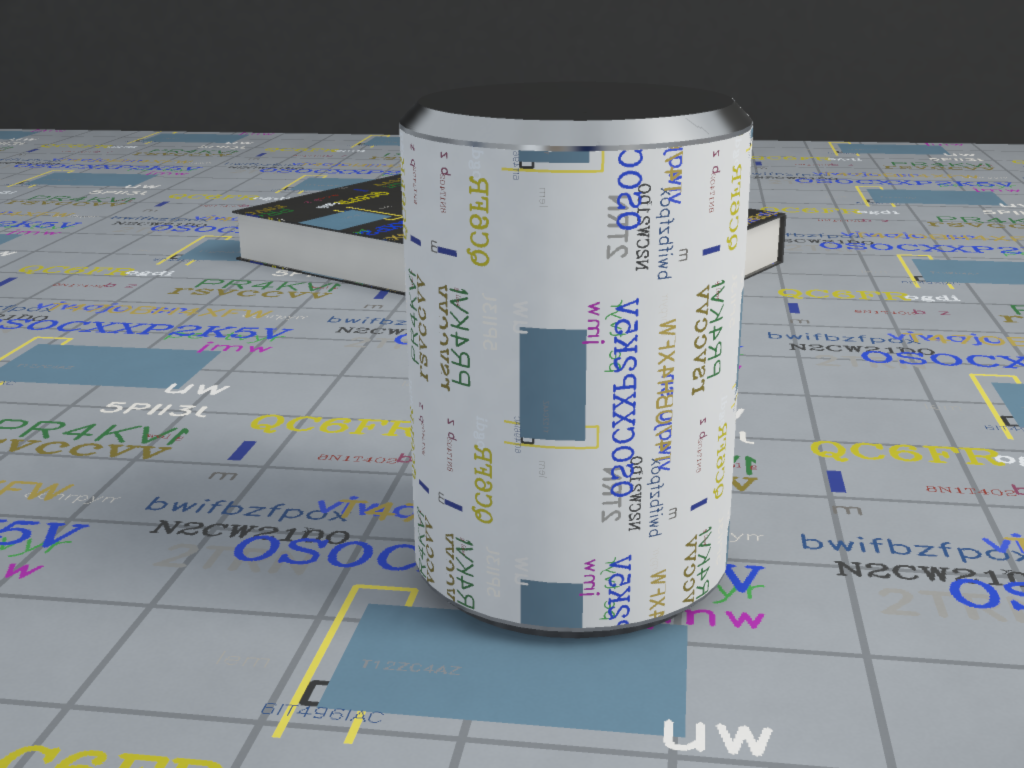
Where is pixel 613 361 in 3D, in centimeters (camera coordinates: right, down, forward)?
(2.0, -0.4, 24.1)

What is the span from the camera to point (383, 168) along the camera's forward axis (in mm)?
811

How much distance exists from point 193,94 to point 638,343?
0.799 meters

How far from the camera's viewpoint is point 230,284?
0.541 m

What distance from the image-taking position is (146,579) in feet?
0.959

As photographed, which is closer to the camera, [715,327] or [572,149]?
[572,149]

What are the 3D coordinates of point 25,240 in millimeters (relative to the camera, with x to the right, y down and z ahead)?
(-245, -72, 623)

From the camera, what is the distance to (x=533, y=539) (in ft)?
0.838

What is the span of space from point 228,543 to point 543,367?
0.111 meters

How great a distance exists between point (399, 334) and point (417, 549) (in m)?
0.196

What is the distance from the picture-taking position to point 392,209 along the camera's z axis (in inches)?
22.67

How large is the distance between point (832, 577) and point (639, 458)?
0.234ft

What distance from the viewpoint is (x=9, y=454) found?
36.4 centimetres

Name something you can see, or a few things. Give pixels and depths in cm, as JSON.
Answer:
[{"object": "can", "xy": [574, 347], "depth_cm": 24.0}]

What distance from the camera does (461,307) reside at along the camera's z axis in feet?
0.807

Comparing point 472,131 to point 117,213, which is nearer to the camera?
point 472,131

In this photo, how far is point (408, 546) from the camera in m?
0.307

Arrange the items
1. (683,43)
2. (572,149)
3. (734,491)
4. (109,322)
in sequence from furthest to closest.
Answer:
1. (683,43)
2. (109,322)
3. (734,491)
4. (572,149)
